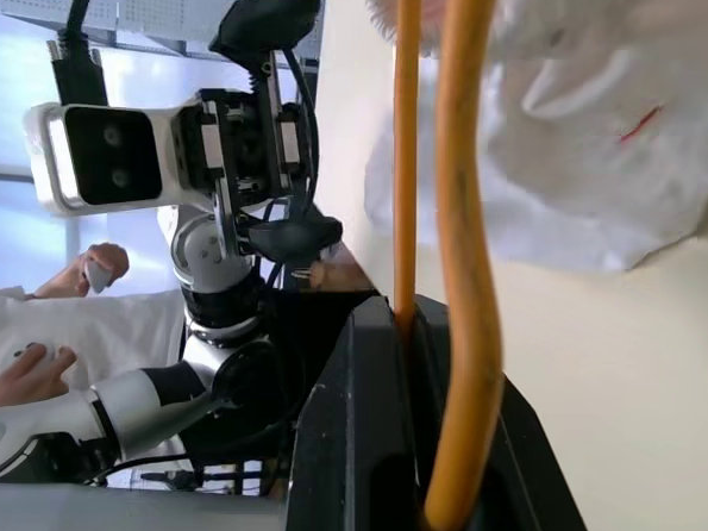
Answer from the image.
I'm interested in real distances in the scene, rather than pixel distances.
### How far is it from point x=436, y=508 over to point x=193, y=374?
About 14.7 inches

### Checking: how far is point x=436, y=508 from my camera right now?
About 2.3 inches

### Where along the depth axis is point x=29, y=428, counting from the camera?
About 13.2 inches

